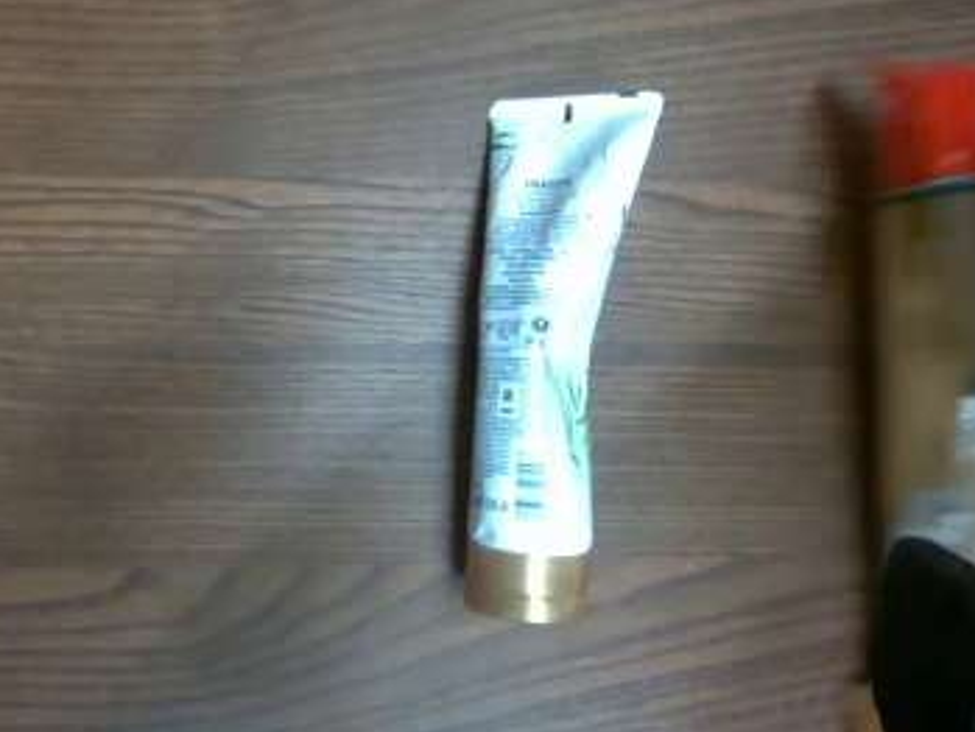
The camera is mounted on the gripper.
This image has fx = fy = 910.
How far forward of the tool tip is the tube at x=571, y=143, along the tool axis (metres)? about 0.286m
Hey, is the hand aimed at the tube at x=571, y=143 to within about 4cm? no
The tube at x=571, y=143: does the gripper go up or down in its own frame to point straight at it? down
